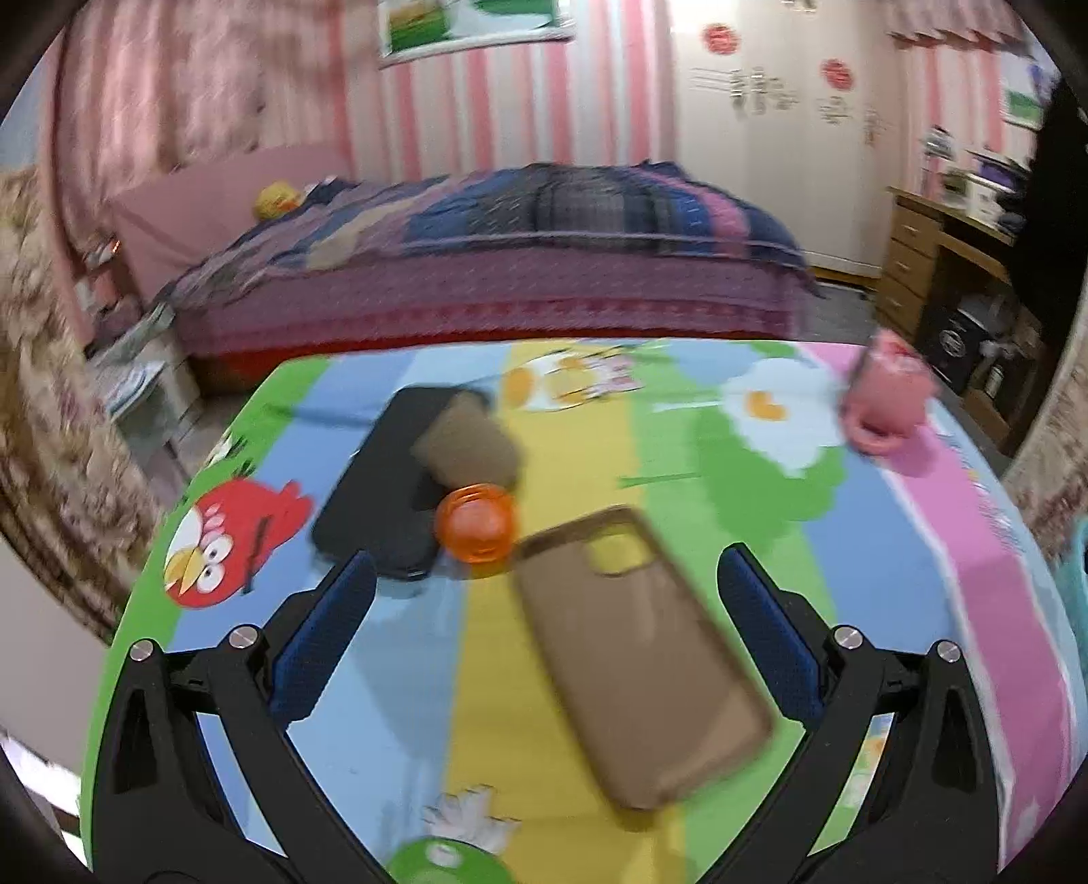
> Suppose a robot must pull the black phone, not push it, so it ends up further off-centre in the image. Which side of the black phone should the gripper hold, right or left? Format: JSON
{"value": "left"}
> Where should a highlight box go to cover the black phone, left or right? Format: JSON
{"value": "left"}
